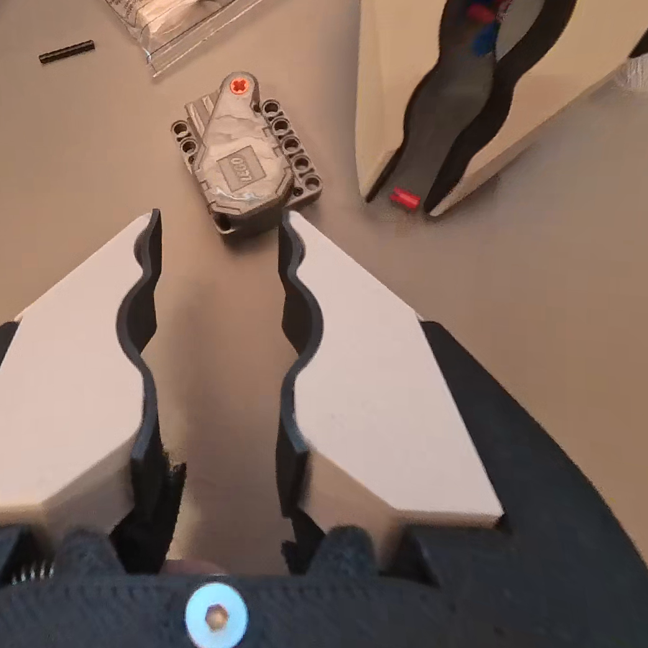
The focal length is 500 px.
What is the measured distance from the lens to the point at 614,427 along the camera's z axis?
0.181m

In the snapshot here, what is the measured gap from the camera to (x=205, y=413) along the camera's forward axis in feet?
0.555

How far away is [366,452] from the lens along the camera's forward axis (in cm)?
7.4

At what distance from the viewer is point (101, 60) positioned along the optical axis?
182 millimetres

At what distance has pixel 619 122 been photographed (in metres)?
0.196

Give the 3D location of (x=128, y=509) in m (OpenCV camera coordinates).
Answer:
(-0.030, 0.027, 0.072)

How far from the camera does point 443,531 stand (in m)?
0.068

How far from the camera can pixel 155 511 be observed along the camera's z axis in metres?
0.162

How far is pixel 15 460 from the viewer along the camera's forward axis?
0.063 m

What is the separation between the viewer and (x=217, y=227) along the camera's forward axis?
0.164 m

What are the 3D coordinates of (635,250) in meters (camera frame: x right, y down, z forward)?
(0.097, -0.026, 0.190)

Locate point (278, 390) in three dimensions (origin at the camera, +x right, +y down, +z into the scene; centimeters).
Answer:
(-1.9, 2.2, 17.2)
